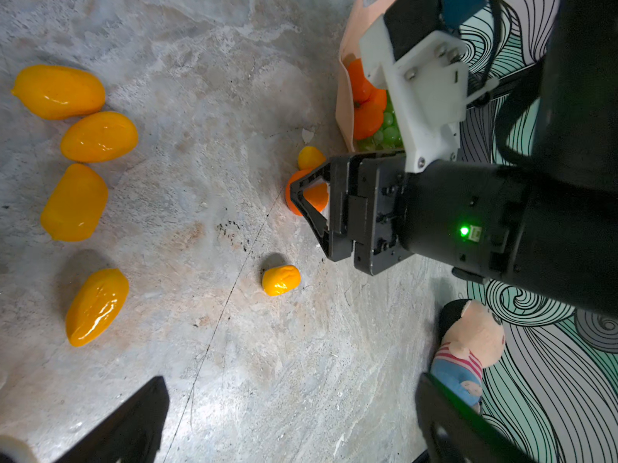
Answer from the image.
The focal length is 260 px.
Find the distance between the point at (x=445, y=217) and the kumquats located at (x=98, y=136). Reply in plain English.
The straight-line distance between the point at (x=445, y=217) and the kumquats located at (x=98, y=136) is 19.0 centimetres.
From this vantage point, how far off is the kumquats located at (x=98, y=136)? Reply in plain English.
The kumquats located at (x=98, y=136) has a depth from the camera of 13.4 centimetres.
Work out how far the point at (x=415, y=92) is from the point at (x=295, y=344). Reply in plain English.
The 3D distance between the point at (x=415, y=92) and the point at (x=295, y=344) comes to 21.4 centimetres.
the depth at the point at (x=415, y=92)? Reply in plain English.
The distance from the camera to the point at (x=415, y=92) is 16.0 centimetres.
Of the point at (x=306, y=392) and the point at (x=259, y=395), which lies nearer to the camera? Reply in plain English.
Of the point at (x=259, y=395) and the point at (x=306, y=392), the one nearer the lens is the point at (x=259, y=395).
